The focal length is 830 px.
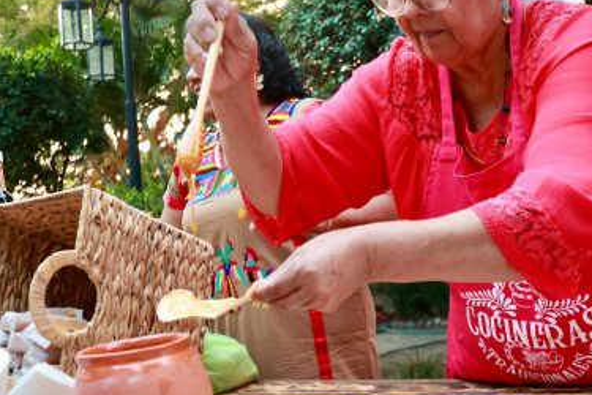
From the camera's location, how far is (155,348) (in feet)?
3.12

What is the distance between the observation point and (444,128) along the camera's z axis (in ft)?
5.37

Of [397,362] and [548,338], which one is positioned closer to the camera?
[548,338]

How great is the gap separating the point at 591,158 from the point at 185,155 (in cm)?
61

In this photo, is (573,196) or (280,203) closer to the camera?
(573,196)

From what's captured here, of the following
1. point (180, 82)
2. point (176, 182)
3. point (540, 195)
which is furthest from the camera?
point (180, 82)

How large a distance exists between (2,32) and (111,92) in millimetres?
4115

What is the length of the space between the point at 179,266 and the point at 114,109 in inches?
680

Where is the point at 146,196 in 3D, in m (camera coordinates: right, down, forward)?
(-1.54, -0.01, 8.76)

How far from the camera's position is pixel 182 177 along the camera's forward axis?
2.84 m

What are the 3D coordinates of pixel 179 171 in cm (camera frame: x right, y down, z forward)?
(-37, -8, 272)

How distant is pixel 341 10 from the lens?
6.69 meters

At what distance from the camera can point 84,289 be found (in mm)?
2029

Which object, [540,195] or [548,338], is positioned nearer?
[540,195]

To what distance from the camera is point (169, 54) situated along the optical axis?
17357mm

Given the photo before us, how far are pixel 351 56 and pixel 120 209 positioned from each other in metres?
5.38

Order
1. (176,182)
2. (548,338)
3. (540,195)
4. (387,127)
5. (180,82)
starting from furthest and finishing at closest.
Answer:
(180,82) → (176,182) → (387,127) → (548,338) → (540,195)

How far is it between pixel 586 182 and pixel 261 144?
703 mm

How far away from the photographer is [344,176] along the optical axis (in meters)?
1.79

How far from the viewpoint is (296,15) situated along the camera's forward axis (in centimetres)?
712

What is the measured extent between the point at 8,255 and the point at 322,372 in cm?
110

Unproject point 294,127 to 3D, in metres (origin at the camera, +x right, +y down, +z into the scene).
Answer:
(0.00, -0.15, 1.77)

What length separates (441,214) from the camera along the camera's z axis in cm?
166
